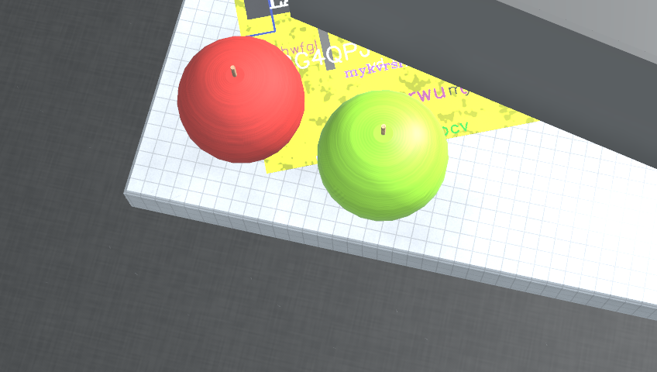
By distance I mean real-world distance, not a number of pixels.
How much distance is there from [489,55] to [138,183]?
225 mm

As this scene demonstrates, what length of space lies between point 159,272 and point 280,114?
914mm

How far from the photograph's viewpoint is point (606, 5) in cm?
70.5

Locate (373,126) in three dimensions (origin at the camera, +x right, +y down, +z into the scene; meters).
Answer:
(0.025, -0.033, 0.611)

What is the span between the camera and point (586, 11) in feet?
2.309

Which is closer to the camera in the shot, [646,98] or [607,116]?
[646,98]

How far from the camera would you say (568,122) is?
0.668 metres

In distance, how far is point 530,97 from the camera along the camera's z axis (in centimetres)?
66.1

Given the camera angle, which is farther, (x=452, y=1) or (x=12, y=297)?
(x=12, y=297)

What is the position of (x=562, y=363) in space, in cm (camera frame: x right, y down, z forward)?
(30.6, 23.2, 144.9)

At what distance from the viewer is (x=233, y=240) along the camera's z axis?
1519 mm

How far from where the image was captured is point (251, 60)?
629mm

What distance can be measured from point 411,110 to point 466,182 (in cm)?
7.6

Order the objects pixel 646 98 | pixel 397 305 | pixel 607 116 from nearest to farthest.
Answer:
pixel 646 98 < pixel 607 116 < pixel 397 305

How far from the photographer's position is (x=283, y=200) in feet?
2.206

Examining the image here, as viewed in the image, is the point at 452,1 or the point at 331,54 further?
the point at 331,54

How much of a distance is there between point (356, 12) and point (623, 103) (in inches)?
6.52

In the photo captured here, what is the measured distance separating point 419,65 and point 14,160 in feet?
3.320

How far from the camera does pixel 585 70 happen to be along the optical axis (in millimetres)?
601

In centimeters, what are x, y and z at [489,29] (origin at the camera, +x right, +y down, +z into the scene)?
(8.8, -8.6, 60.9)

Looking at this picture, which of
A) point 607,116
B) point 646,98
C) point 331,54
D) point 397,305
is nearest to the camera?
point 646,98

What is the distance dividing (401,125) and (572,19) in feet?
0.533

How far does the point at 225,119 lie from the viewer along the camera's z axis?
2.045ft
